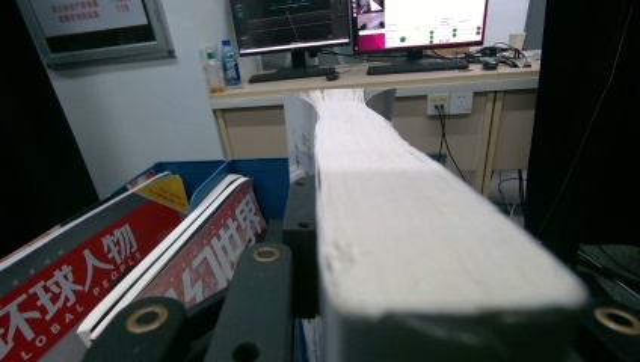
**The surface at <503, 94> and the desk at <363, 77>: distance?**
57 centimeters

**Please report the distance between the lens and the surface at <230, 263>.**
26 centimeters

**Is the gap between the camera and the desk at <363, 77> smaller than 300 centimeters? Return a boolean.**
true

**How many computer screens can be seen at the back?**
There are two computer screens.

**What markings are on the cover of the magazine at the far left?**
White Chinese characters and English lettering

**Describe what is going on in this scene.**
A dark gripper is close to the camera, with a thick stack of white pages from a book or magazine between its jaws. To the left, magazines stand in a blue bin. Behind them is a desk with computer equipment and bottles, with power sockets below and a framed sign on the wall.

